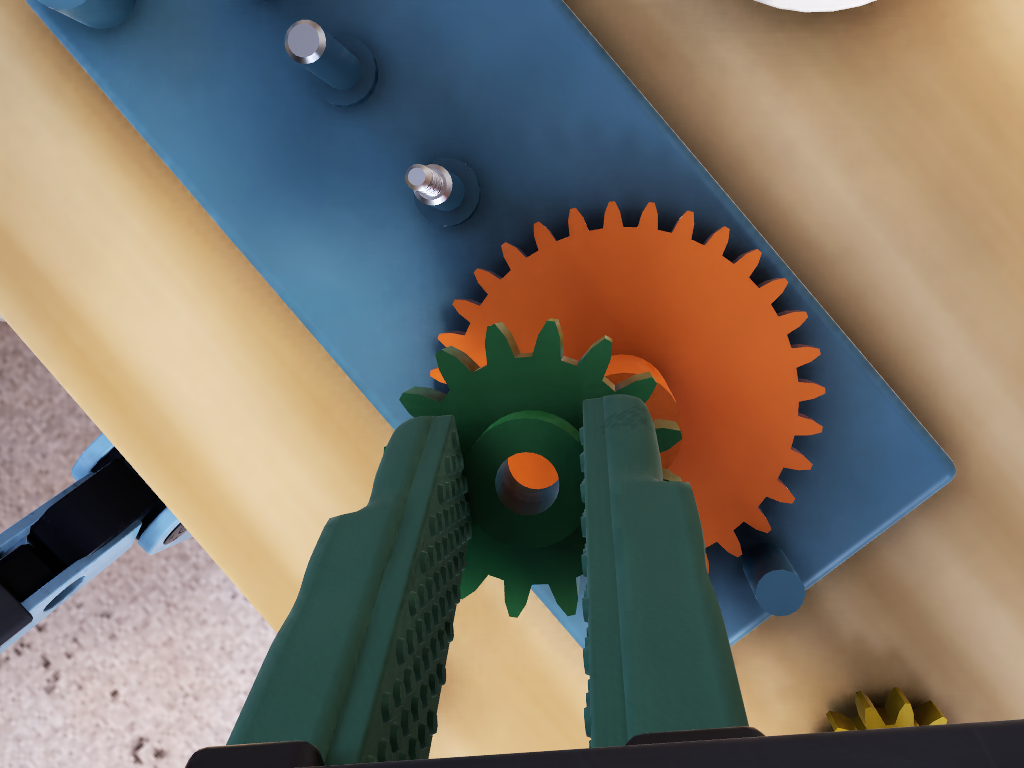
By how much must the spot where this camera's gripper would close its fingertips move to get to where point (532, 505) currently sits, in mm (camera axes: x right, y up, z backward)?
(1, -9, -4)

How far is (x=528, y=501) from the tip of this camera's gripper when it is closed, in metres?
0.011

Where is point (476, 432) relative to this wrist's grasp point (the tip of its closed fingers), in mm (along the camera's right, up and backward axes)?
(-9, 4, -6)

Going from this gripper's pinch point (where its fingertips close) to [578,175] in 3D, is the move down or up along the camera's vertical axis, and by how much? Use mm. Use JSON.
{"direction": "up", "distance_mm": 68}

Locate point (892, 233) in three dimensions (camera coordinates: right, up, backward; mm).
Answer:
(103, 41, -244)

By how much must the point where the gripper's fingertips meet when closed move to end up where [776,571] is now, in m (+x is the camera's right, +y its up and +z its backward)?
(0.063, -0.034, -0.071)

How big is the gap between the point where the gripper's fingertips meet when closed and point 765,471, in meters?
0.100

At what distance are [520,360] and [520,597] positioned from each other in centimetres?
4.3

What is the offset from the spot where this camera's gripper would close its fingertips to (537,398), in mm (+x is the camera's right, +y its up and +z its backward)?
(2, 10, -4)

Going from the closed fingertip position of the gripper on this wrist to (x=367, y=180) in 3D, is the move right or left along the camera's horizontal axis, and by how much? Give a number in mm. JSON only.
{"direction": "left", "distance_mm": 42}

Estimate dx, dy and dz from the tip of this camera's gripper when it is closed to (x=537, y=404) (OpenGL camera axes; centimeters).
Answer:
(0.2, 0.9, -0.4)

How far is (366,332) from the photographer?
0.251m

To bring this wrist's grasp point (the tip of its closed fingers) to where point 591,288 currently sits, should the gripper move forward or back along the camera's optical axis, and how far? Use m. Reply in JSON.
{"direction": "forward", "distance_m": 0.077}

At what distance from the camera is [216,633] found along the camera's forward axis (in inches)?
47.16

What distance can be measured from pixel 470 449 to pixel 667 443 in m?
0.034

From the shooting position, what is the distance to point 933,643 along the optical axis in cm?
25.6

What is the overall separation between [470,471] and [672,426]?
37mm

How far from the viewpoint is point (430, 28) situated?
239mm

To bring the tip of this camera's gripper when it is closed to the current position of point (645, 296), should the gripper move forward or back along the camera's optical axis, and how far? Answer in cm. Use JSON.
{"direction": "forward", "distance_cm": 7.6}

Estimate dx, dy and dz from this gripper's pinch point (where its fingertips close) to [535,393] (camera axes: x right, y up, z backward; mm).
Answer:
(2, 11, -4)
